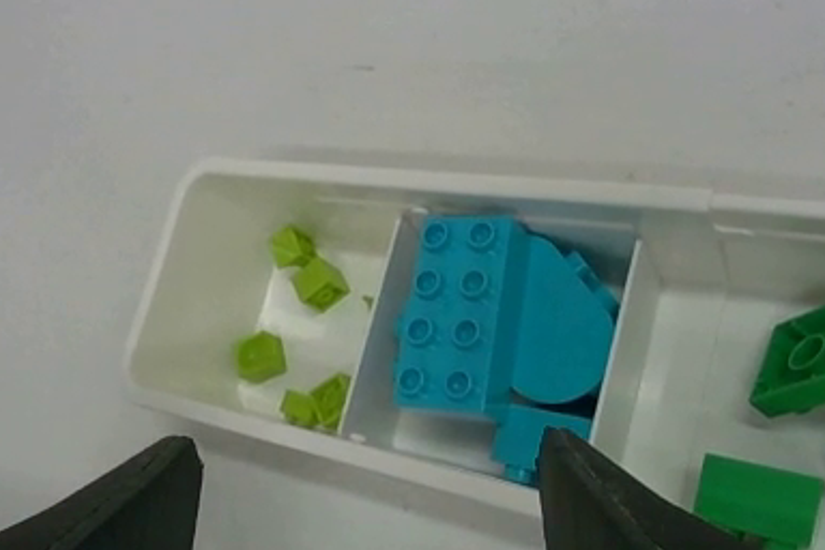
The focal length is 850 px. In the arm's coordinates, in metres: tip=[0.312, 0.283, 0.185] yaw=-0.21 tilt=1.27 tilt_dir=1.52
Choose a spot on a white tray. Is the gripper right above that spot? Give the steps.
White tray: at (710, 269)
Where the gripper would land: (605, 547)
Error right in the image ≈ 0.048 m
Error up in the image ≈ 0.082 m
Image right, in the arm's axes = (cos(yaw), sin(yaw)) = (cos(-0.21), sin(-0.21)) = (0.978, -0.208)
Image up, in the arm's axes = (-sin(yaw), cos(yaw)) = (0.208, 0.978)
Move = error right × image right + error up × image up = 0.048 × (0.978, -0.208) + 0.082 × (0.208, 0.978) = (0.064, 0.070) m
Goal = tip + move = (0.312, 0.283) + (0.064, 0.070) = (0.376, 0.353) m
Length of the move = √(0.064² + 0.070²) = 0.095 m
Lined up (within 0.02 m)? 0.095 ≥ 0.02, so no
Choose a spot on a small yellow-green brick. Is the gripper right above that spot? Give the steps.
Small yellow-green brick: at (261, 362)
Where the gripper would land: (605, 547)
Error right in the image ≈ -0.130 m
Error up in the image ≈ 0.082 m
Image right, in the arm's axes = (cos(yaw), sin(yaw)) = (cos(-0.21), sin(-0.21)) = (0.978, -0.208)
Image up, in the arm's axes = (-sin(yaw), cos(yaw)) = (0.208, 0.978)
Move = error right × image right + error up × image up = -0.130 × (0.978, -0.208) + 0.082 × (0.208, 0.978) = (-0.110, 0.107) m
Goal = tip + move = (0.312, 0.283) + (-0.110, 0.107) = (0.202, 0.390) m
Length of the move = √((-0.110)² + 0.107²) = 0.153 m
Lined up (within 0.02 m)? 0.153 ≥ 0.02, so no
